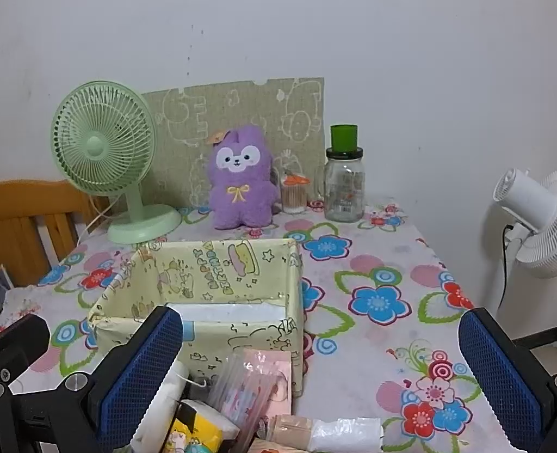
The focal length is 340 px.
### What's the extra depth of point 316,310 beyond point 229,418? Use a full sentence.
Subtracting the depth of point 229,418 from that of point 316,310 gives 7.7 inches.

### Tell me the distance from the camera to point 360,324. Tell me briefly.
The photo places point 360,324 at a depth of 15.2 inches.

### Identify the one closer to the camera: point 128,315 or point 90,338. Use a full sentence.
Weighing point 128,315 against point 90,338 for camera distance, the nearer is point 128,315.

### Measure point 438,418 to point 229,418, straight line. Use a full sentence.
Measured in 3D, the distance from point 438,418 to point 229,418 is 7.3 inches.

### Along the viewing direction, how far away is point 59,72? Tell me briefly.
Point 59,72 lies at roughly 26.4 inches from the camera.

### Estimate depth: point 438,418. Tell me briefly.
Looking through the camera, point 438,418 is about 9.7 inches away.

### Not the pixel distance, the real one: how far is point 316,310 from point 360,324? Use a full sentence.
A straight line from point 316,310 to point 360,324 would be 2.5 inches long.

